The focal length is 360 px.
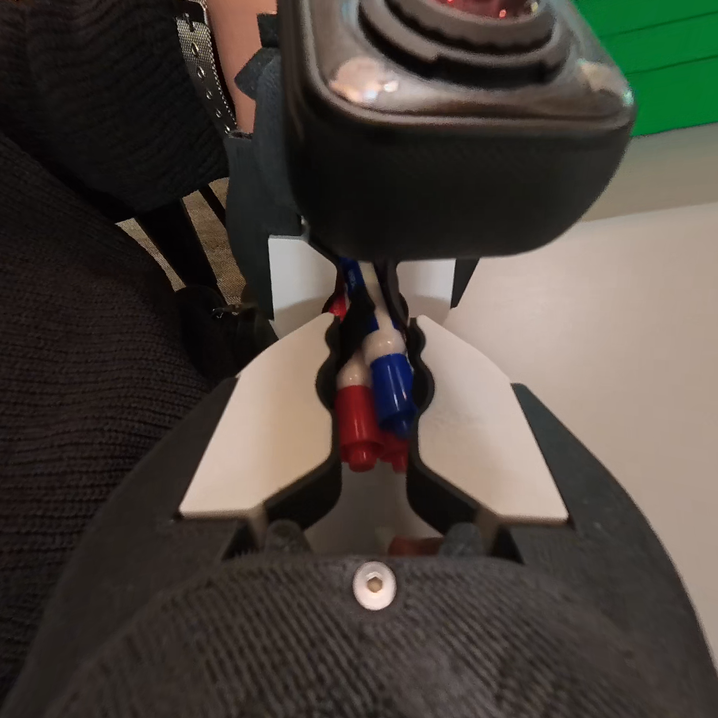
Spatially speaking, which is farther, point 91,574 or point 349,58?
point 91,574

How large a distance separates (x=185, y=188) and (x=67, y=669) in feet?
0.888

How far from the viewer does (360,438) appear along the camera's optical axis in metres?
0.115

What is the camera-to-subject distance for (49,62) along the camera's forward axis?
0.188 metres

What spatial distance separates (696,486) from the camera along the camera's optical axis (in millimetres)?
151

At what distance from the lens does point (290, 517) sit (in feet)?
0.231

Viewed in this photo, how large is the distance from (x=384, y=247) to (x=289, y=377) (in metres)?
0.055

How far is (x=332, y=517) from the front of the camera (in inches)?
7.16

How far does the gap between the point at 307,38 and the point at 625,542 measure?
0.285 feet

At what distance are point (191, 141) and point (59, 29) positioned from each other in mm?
71

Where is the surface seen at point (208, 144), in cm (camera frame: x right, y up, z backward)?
(-9.1, 13.2, -21.6)

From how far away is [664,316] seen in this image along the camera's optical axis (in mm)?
189

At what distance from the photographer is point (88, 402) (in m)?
0.189

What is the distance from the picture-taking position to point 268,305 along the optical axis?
0.151 metres

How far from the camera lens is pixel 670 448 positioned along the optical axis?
160mm

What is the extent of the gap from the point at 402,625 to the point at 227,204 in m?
0.126

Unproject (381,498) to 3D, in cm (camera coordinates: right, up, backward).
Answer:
(1.2, -6.8, -18.0)

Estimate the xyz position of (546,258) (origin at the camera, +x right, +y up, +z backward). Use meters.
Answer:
(0.123, 0.066, -0.223)
